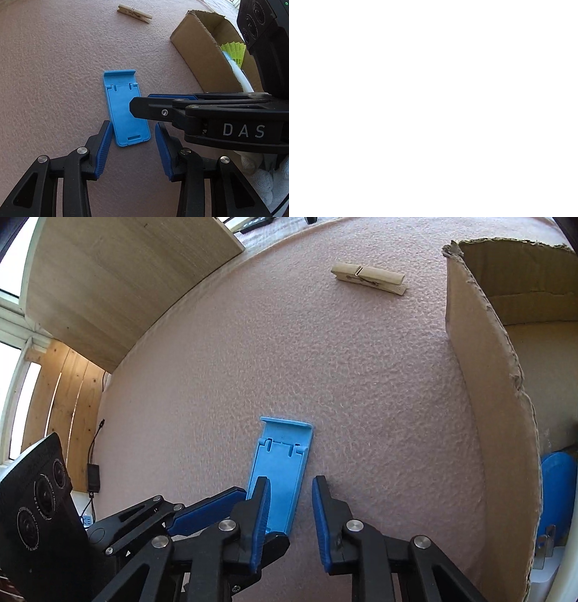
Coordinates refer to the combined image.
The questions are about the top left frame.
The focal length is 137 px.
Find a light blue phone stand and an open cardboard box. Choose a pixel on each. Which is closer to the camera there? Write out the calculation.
Light blue phone stand: pixel (126, 108), depth ≈ 13.6 cm
Open cardboard box: pixel (197, 43), depth ≈ 16.9 cm
Depths: 13.6 < 16.9
Closer to the camera: light blue phone stand
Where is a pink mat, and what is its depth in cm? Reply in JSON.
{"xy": [44, 70], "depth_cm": 12.5}
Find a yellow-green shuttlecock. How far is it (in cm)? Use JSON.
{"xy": [234, 50], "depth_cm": 20.8}
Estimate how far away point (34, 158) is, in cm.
8.9
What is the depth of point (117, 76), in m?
0.15
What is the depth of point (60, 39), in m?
0.15
